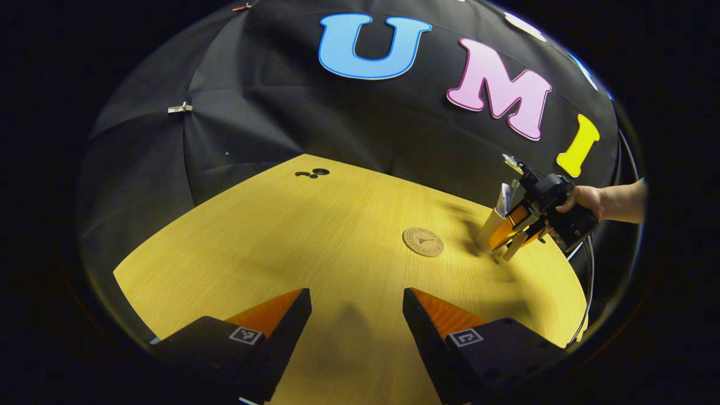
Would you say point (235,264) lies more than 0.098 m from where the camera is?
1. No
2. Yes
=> 2.
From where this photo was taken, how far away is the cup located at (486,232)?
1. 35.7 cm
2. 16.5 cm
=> 1.
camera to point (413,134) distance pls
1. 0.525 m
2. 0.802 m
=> 1.
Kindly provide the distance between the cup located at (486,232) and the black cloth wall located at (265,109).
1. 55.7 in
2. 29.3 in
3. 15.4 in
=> 2.
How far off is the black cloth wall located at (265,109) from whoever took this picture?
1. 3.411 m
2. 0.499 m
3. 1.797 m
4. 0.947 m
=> 2.
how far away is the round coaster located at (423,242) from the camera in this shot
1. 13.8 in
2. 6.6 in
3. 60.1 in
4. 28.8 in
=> 1.
